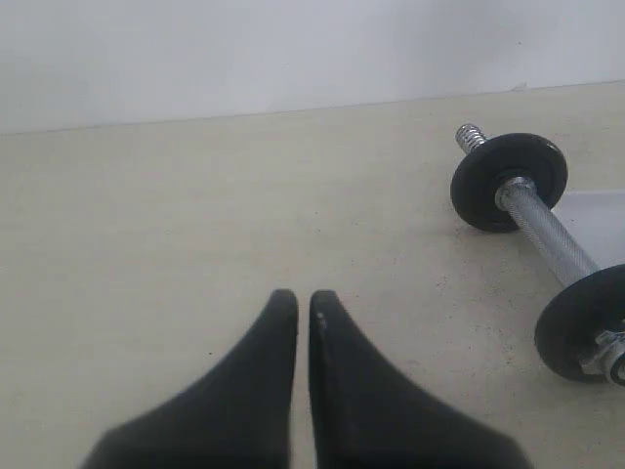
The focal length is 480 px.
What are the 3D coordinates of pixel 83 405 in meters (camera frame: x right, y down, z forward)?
(-0.147, 0.124, 0.314)

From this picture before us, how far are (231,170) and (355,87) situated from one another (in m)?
0.221

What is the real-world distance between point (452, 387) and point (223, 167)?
357mm

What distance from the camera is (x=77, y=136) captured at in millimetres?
659

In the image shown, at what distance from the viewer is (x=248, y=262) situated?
1.366ft

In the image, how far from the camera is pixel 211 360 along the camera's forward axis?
1.095 feet

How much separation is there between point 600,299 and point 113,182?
48.3cm

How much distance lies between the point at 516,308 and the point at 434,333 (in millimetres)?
66

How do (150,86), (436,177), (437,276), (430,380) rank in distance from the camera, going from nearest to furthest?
(430,380) < (437,276) < (436,177) < (150,86)

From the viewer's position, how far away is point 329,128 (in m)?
0.626

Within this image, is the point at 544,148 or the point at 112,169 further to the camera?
the point at 112,169

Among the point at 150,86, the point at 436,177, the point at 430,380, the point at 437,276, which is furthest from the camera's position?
the point at 150,86

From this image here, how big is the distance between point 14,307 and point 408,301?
1.035ft

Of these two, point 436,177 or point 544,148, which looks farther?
point 436,177

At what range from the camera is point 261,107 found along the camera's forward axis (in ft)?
2.168

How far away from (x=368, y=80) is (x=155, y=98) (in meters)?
0.283

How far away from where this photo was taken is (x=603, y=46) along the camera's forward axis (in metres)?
0.642

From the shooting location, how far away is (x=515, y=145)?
392 millimetres

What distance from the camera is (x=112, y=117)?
64.3cm

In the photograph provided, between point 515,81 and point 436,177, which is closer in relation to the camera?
point 436,177

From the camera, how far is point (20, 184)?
0.560 meters

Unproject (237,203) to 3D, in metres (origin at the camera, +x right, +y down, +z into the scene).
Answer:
(-0.075, -0.009, 0.494)

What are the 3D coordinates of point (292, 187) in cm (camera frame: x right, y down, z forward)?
(-1.9, -2.8, 51.3)
